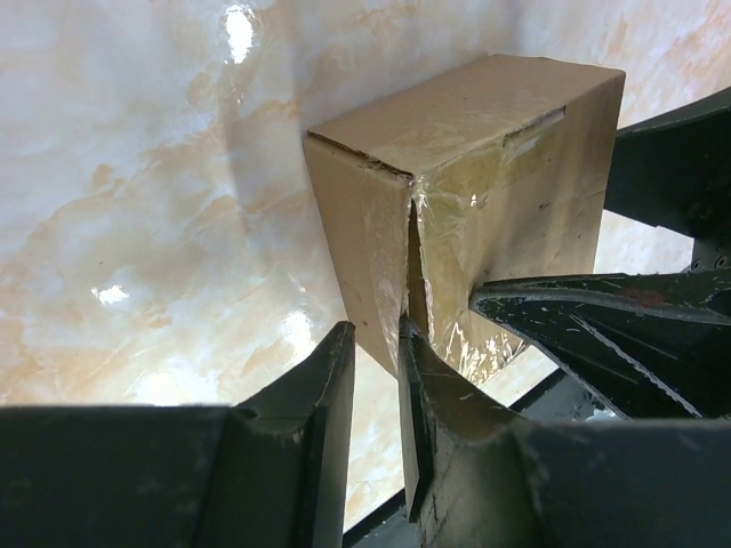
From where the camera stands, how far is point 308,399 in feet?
0.275

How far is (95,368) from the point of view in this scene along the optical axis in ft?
0.490

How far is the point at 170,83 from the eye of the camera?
0.419ft

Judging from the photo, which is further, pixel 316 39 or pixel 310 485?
pixel 316 39

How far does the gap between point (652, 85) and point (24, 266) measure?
14.23 inches

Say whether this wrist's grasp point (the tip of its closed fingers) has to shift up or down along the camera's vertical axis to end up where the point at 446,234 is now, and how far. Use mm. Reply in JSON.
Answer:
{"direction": "up", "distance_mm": 31}

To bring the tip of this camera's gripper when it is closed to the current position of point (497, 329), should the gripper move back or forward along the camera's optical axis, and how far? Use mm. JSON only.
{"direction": "forward", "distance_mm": 35}

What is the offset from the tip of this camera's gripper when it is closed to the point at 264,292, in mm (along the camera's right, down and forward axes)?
(-44, -12, 30)

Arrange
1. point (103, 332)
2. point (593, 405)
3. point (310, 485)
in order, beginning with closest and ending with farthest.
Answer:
1. point (310, 485)
2. point (103, 332)
3. point (593, 405)

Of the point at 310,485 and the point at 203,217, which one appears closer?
the point at 310,485

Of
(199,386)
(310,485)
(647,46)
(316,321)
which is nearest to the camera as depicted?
(310,485)

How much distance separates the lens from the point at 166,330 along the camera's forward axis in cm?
15.9

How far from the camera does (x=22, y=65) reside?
10.7 cm

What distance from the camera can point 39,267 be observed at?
127mm

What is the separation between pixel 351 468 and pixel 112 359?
16.9 centimetres

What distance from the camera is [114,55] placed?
11.7cm

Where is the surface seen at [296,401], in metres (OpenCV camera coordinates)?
(-0.014, 0.023, 0.082)

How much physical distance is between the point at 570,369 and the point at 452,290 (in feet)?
0.172

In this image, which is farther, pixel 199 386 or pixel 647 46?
pixel 647 46

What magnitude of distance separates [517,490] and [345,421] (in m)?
0.081

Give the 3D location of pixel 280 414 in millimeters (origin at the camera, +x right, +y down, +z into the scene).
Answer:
(-15, 24, 75)

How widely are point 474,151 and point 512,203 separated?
3.3cm

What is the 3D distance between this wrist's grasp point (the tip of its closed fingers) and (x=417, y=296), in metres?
0.019

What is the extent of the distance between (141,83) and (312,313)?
11.0cm

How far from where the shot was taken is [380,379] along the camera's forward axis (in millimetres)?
253

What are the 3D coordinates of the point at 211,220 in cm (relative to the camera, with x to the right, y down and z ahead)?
(-5.5, -1.8, 15.3)

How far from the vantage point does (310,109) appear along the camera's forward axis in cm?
15.7
